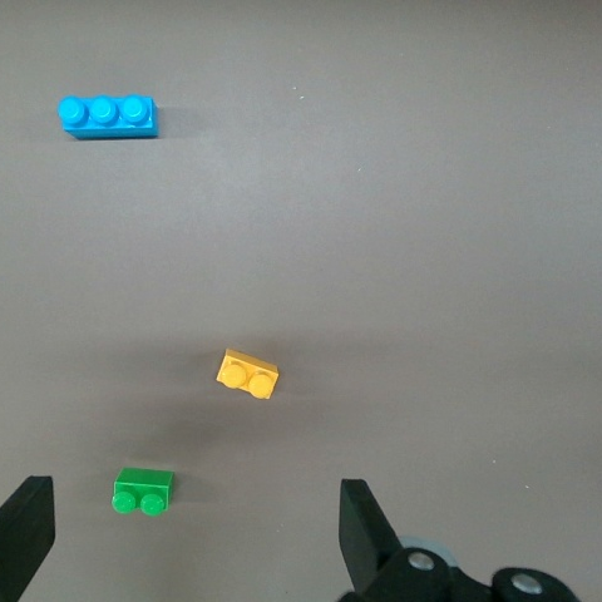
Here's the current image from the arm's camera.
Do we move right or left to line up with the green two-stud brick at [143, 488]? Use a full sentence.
From the hand's current position, the green two-stud brick at [143, 488] is to the left.
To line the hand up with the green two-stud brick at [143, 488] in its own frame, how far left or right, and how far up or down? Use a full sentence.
The sideways and vertical offset from the gripper's axis to the green two-stud brick at [143, 488] is 9 cm left and 18 cm down.
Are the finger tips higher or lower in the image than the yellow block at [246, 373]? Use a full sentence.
The finger tips are lower in the image.
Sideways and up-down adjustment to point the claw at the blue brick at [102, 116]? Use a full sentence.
The gripper is lined up with the blue brick at [102, 116] once it moves 12 cm left and 22 cm up.
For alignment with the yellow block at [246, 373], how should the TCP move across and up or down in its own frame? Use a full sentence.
The in-plane displacement from the gripper axis to the yellow block at [246, 373] amounts to 3 cm right and 4 cm down.
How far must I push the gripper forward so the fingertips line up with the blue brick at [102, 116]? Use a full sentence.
Along the gripper's pointing direction, the blue brick at [102, 116] lies ahead of the fingertips by 34 cm.
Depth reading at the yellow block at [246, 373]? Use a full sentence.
The z-distance from the camera to the yellow block at [246, 373] is 53 cm.
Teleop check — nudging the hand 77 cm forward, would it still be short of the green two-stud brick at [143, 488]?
no
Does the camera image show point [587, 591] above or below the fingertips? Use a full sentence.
Point [587, 591] appears below the fingertips in the camera image.
